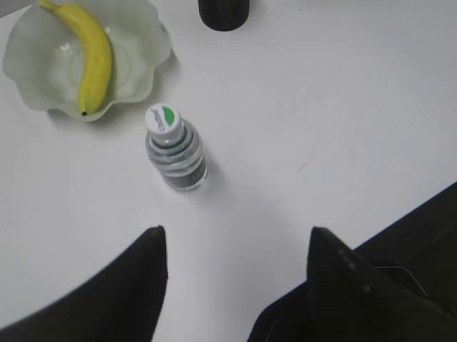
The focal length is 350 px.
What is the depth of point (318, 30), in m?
0.537
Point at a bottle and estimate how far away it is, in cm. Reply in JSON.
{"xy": [173, 142], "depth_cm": 32.7}
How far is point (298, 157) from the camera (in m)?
0.475
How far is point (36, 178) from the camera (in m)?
0.464
